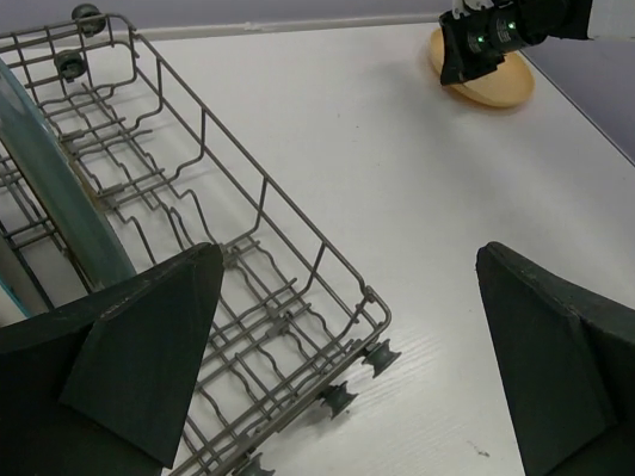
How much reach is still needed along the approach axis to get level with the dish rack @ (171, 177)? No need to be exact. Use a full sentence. Moving straight along its axis, the tool tip reaches the level of the dish rack after 25 cm.
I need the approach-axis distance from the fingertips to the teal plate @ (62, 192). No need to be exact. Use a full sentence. In the pointing direction, the distance still to close between the jaws and the teal plate is 9 cm.
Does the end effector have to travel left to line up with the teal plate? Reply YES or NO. YES
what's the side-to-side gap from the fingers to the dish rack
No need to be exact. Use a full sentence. Centering the tool tip on the dish rack calls for a sideways translation of 20 cm left.
